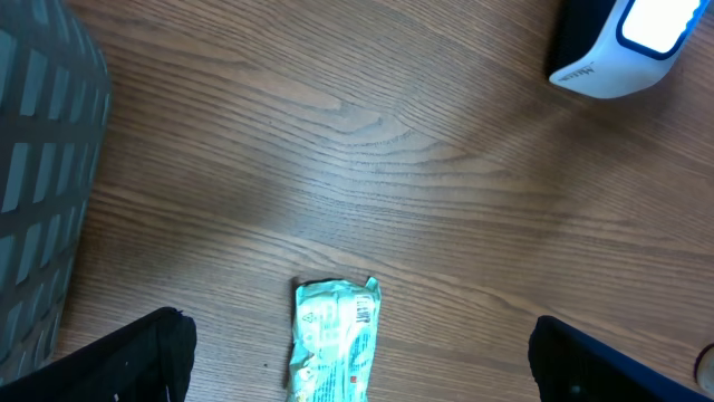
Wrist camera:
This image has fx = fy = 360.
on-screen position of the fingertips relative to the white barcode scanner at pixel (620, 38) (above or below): Below
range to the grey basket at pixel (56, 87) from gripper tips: 7 inches
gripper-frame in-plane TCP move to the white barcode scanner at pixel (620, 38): Right by 9 inches / up by 2 inches
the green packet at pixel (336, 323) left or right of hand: Left
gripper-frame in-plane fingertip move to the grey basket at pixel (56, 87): Left by 5 inches / up by 2 inches
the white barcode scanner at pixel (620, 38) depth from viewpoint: 12 inches
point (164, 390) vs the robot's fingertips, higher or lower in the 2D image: Lower
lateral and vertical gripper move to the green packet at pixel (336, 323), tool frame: Left by 1 inch / down by 6 inches
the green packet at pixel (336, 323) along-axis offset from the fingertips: 6 inches
